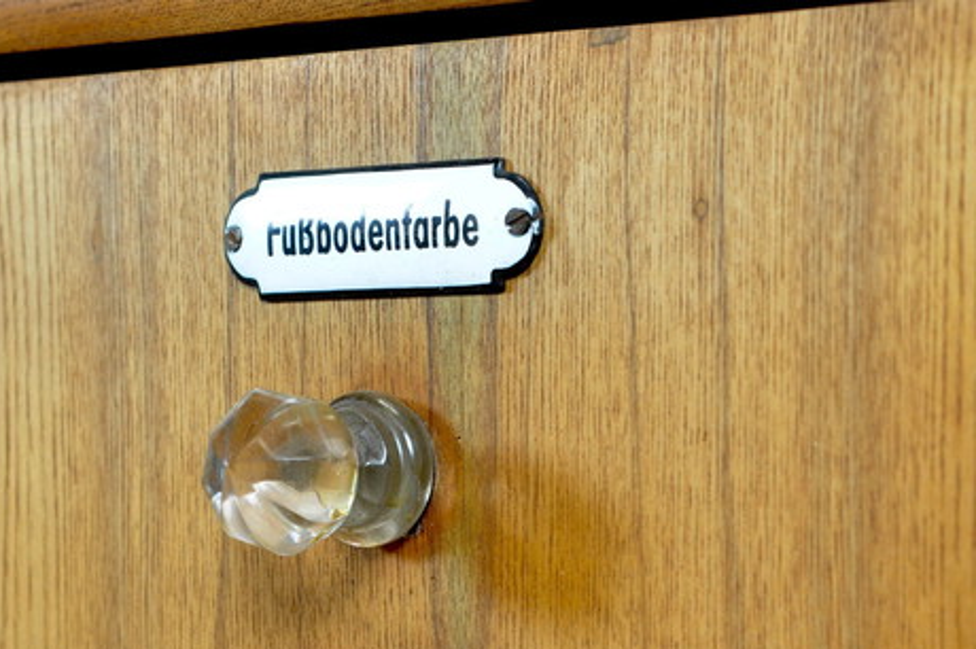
Q: Where along the depth axis is the white enamel nameplate at pixel (382, 230), counting from the camera, in millimetres? Tell me briefly.
A: Roughly 484 millimeters from the viewpoint.
Q: Taking depth into account, what's the distance between the faceted glass knob at pixel (319, 471) and the white enamel nameplate at pixel (382, 230), in millimetres? Tell me briefly.
A: 54 millimeters
Q: How far is the surface at (457, 633) located from the surface at (660, 416), in millimetres? Tell me briefly.
A: I get 56 millimeters.
Q: Can you estimate how far the surface at (399, 597) is from the surface at (588, 236), in millimetres? Tell me briefly.
A: Just about 75 millimeters.
